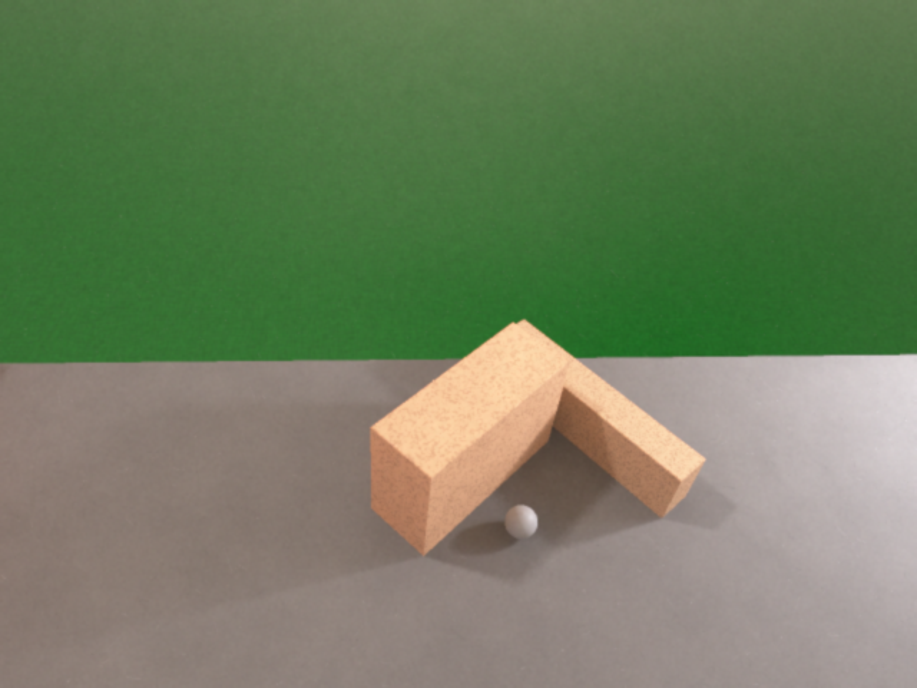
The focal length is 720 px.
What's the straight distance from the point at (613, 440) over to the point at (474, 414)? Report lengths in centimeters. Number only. 16.1
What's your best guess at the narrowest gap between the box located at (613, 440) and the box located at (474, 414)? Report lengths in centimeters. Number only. 1.8
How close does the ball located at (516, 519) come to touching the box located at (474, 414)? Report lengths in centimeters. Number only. 2.8
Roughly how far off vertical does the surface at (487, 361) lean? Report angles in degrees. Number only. 90
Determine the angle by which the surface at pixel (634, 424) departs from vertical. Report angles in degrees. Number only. 90
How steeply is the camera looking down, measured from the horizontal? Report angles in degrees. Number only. 45
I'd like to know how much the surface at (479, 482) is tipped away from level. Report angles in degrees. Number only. 90
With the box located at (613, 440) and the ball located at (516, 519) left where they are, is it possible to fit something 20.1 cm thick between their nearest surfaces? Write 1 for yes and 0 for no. 0
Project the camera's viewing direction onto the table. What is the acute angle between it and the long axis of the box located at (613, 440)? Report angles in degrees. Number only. 47
